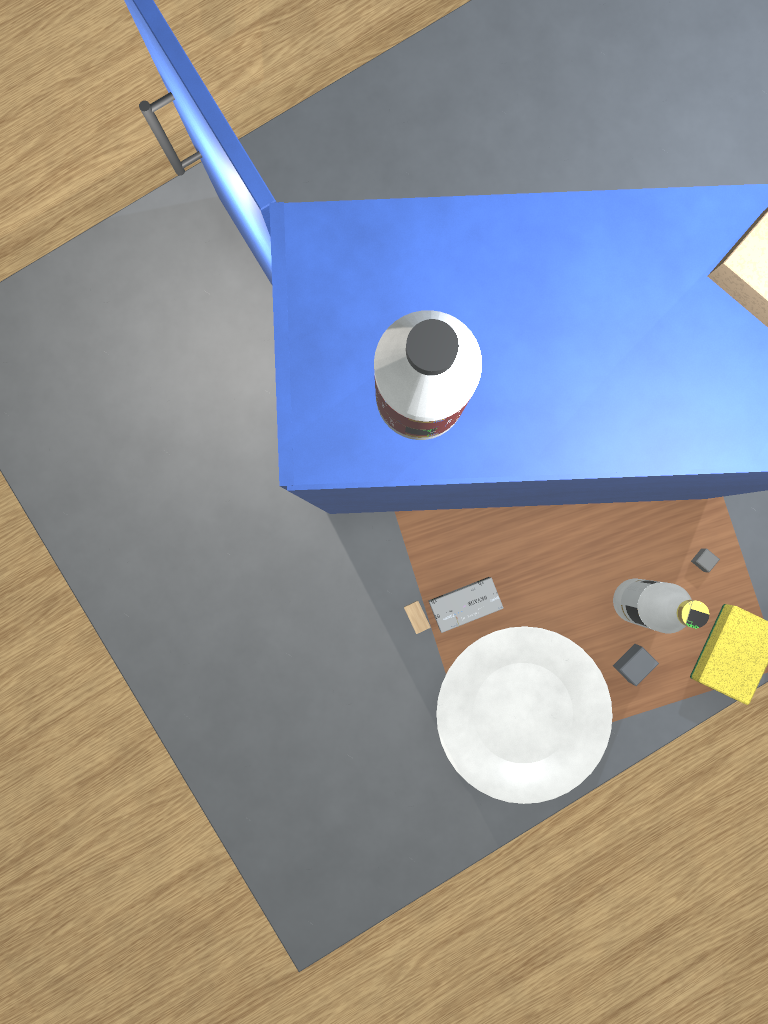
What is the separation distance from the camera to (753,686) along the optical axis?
114.7 cm

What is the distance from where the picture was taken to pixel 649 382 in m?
0.67

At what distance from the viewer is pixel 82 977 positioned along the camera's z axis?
1898 mm

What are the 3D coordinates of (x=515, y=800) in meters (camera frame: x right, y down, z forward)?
(0.174, 0.381, 1.164)

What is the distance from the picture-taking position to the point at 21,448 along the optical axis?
119.8cm

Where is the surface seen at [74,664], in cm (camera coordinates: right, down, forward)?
(-67.5, 33.3, 192.3)

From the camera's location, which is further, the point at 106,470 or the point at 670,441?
the point at 106,470

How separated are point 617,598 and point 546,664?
129 mm

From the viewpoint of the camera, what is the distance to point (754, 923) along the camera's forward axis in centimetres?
190.1

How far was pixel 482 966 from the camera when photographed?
189.8 centimetres

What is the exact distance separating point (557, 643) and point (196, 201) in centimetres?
77.6

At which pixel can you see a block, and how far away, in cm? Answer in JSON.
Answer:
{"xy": [635, 664], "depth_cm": 114.9}

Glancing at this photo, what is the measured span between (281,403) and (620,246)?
0.941ft

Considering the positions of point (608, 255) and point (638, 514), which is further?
point (638, 514)

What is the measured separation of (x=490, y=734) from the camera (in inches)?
46.43

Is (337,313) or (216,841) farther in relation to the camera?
(216,841)

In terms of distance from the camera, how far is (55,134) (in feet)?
6.45

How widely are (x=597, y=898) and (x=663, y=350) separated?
157.8 centimetres
